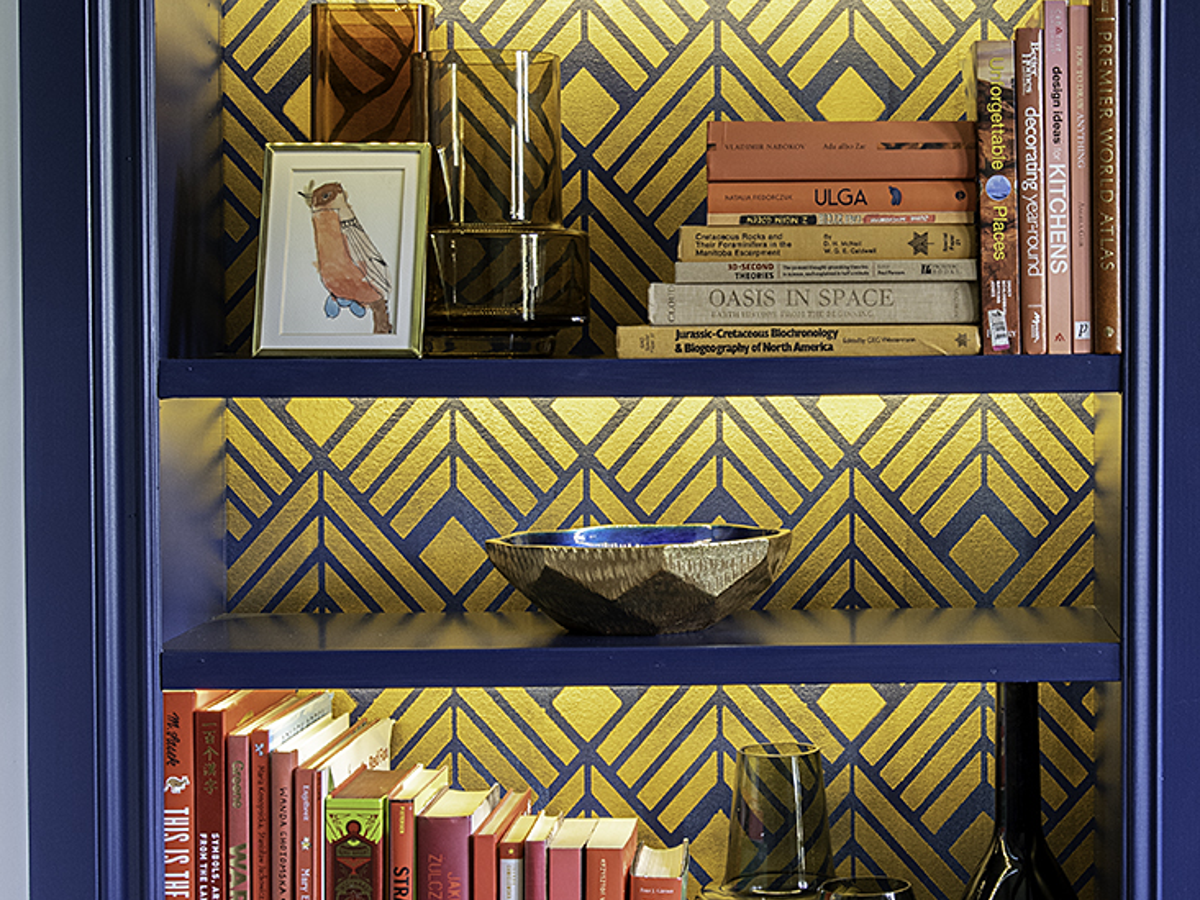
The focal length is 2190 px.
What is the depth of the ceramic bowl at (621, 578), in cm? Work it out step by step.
Endpoints: (488, 557), (789, 549)
Physical size ~ 27.9 cm
Size in pixels = sqrt((789 - 488)**2 + (557 - 549)**2) = 301 px
Depth = focal length * physical size / size in pixels = 2190 * 27.9 / 301 = 203.0 cm
